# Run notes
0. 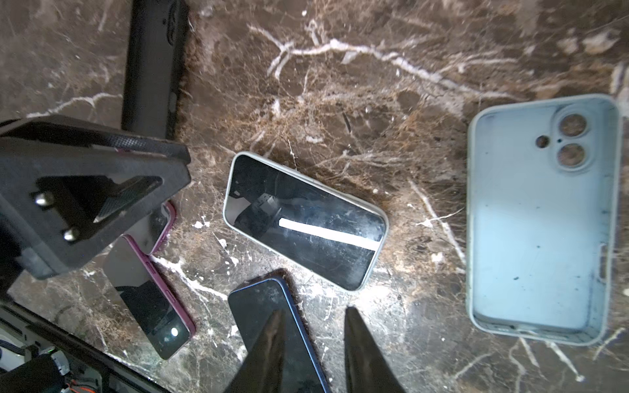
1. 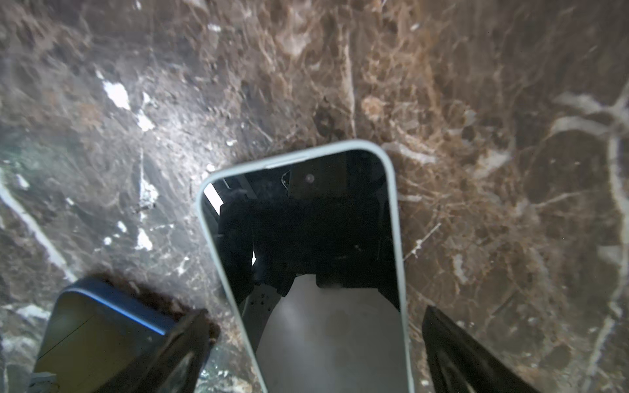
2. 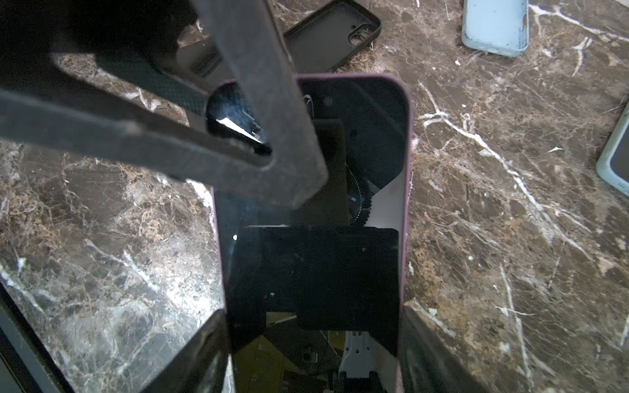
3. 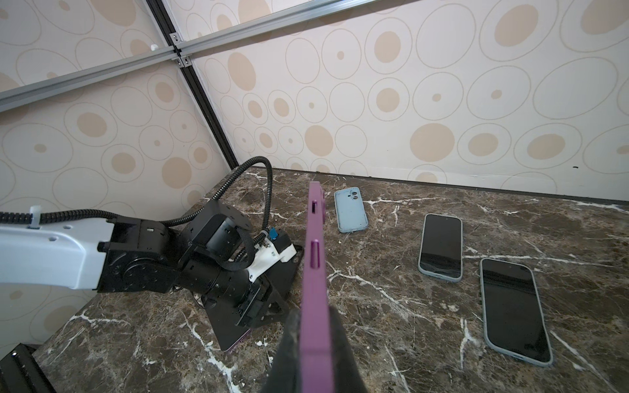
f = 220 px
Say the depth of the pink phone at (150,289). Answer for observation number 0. 26.5 centimetres
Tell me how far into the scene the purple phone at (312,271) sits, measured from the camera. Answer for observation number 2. 8.5 centimetres
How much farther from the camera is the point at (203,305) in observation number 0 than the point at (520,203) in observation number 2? 3.8 centimetres
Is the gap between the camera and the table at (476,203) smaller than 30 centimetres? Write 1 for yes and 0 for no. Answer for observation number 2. 1
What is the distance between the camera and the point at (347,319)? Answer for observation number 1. 10.9 centimetres
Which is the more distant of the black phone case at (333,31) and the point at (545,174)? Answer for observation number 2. the black phone case at (333,31)
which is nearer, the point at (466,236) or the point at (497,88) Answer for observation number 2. the point at (466,236)
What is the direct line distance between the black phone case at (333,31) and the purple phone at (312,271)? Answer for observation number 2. 28.4 centimetres
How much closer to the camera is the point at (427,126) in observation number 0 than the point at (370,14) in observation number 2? 9.7 centimetres
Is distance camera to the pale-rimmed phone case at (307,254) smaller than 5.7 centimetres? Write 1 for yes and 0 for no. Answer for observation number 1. 0
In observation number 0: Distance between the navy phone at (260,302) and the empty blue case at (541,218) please 23.3 centimetres
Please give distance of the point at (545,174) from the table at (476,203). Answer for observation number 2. 8.3 centimetres
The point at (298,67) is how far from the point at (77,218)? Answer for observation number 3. 55.4 centimetres
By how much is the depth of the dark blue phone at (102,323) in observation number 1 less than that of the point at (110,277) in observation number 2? 9.0 centimetres
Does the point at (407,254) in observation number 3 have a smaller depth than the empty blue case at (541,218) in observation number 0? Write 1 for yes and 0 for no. 0
